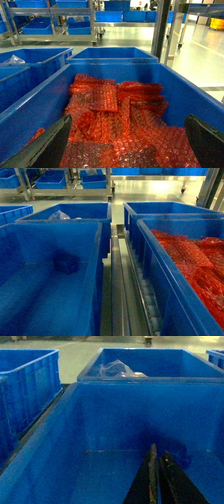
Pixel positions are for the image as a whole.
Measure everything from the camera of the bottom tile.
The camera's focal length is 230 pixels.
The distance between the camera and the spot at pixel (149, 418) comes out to 48.1 centimeters.
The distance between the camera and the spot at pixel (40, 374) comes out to 73.9 centimeters.
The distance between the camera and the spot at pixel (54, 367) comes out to 87.0 centimeters.
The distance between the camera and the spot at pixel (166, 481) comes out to 8.1 centimeters.
